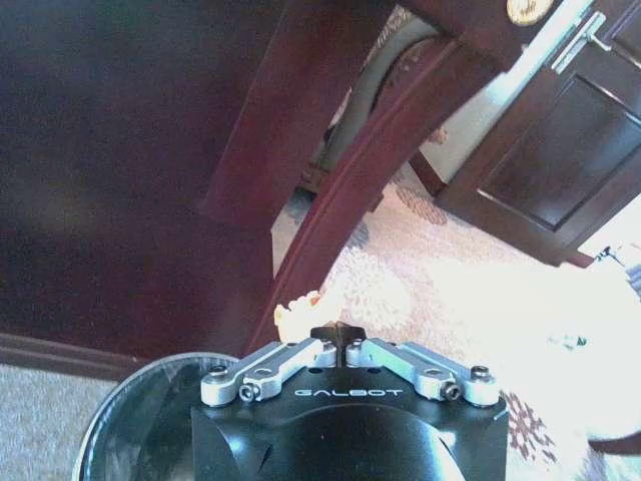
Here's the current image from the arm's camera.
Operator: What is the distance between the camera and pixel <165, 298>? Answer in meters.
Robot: Somewhere near 0.710 m.
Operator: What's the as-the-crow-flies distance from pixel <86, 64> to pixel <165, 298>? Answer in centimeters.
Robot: My estimate is 42.5 cm.
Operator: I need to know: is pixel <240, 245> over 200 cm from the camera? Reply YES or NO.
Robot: NO
